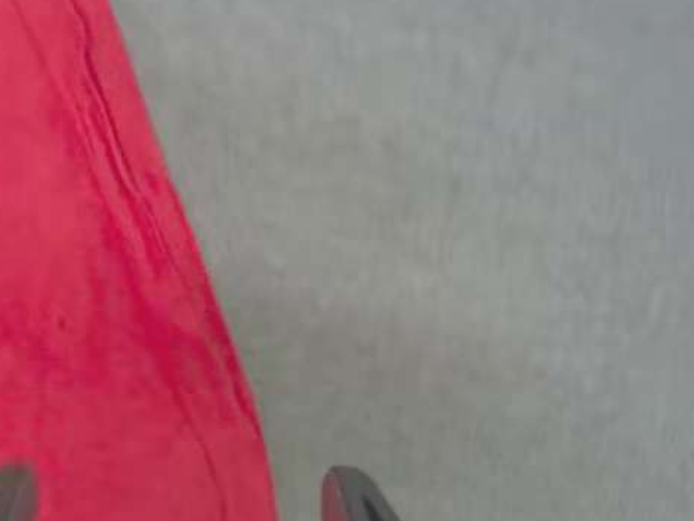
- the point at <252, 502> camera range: 0.202 m
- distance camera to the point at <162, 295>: 0.206 m
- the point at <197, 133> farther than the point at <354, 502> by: 0.117 m
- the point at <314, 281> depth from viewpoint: 0.218 m
